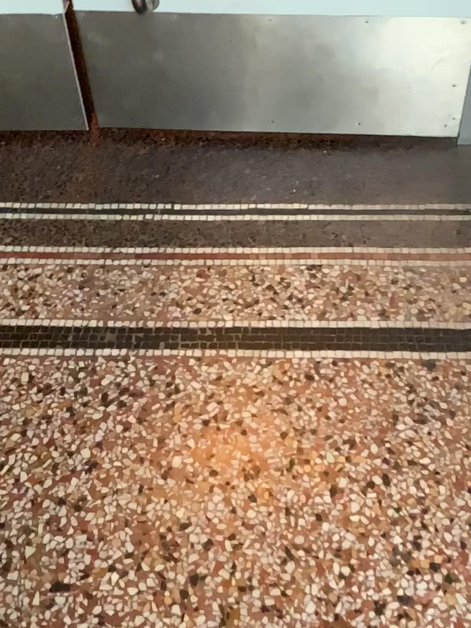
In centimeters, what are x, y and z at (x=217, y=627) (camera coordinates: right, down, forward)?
(-2, 46, 130)

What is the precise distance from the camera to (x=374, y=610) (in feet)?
4.29

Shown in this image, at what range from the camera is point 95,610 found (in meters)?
1.33

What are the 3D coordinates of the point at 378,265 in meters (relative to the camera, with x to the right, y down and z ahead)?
(0.29, -0.10, 1.75)

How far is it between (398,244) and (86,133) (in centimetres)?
78

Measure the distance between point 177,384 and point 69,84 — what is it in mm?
783

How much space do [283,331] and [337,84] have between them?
1.97ft

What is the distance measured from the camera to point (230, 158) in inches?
78.1

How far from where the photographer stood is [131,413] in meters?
1.55

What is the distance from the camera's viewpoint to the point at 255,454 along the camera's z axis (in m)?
1.48

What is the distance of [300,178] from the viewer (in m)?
1.93

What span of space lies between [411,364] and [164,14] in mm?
874

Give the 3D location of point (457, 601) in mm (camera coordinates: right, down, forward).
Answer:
(329, 427, 1307)

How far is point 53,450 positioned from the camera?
151 cm

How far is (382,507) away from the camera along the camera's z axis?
4.62 feet

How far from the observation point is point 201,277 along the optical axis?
1752 mm
